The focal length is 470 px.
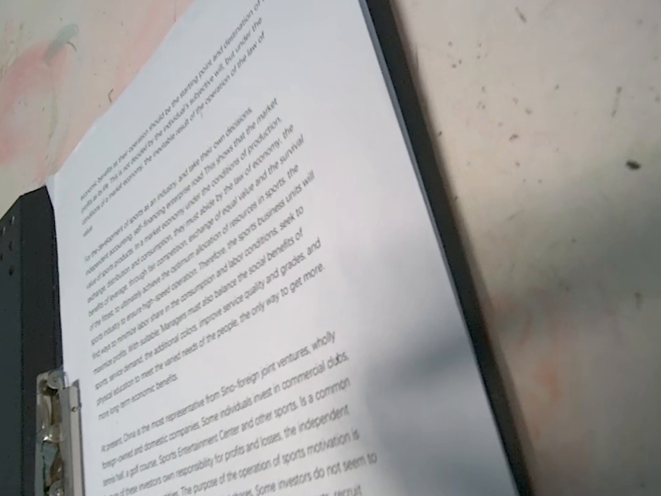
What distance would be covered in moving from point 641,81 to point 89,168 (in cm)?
25.8

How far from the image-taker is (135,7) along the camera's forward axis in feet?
0.851

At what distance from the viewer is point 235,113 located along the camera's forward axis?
186 mm

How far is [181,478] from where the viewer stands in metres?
0.176

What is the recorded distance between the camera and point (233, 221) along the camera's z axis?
6.97 inches

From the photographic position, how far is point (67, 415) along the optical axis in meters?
0.242

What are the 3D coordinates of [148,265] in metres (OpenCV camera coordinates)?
(-0.076, 0.008, 0.213)

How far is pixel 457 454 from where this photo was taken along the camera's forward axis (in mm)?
106

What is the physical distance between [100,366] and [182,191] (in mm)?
90

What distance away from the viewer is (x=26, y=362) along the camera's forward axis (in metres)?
0.279

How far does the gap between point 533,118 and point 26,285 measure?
0.961 feet

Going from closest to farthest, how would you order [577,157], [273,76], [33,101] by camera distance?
[577,157] → [273,76] → [33,101]

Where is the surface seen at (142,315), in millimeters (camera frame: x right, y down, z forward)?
(-78, 28, 211)

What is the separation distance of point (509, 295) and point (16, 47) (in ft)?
1.371

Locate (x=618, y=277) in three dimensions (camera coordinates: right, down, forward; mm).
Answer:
(59, 6, 89)

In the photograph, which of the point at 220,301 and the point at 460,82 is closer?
the point at 460,82

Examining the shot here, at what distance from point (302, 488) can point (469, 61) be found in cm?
12.1

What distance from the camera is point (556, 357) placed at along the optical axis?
95 millimetres

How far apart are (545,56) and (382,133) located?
47 millimetres

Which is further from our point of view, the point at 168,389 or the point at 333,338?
the point at 168,389

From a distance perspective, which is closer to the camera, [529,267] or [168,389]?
[529,267]

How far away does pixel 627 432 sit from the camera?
84 mm

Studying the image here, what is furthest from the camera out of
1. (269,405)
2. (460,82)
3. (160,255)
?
(160,255)
